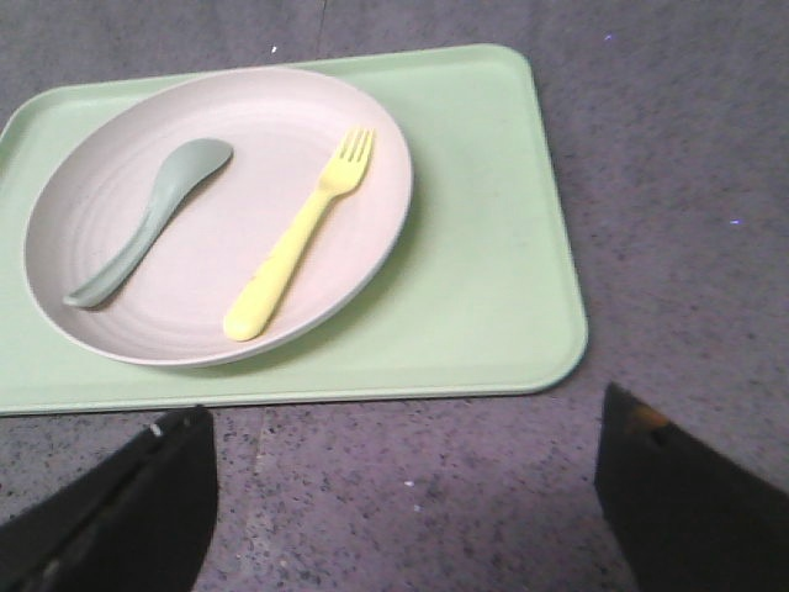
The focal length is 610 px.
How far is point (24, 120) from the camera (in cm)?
45.1
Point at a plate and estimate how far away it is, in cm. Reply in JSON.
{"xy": [284, 117], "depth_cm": 41.8}
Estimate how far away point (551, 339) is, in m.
0.30
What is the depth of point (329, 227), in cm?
36.2
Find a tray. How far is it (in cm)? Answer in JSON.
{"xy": [472, 307], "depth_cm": 31.6}
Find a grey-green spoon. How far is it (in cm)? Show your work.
Position in the image: (195, 159)
Endpoints: (71, 305), (213, 139)
Apparent span = √((213 − 71)² + (305 − 139)²) = 218 px
Physical span ≈ 13.9 cm
Depth = focal length × physical span / apparent span = 610 × 13.9 / 218 = 38.9 cm
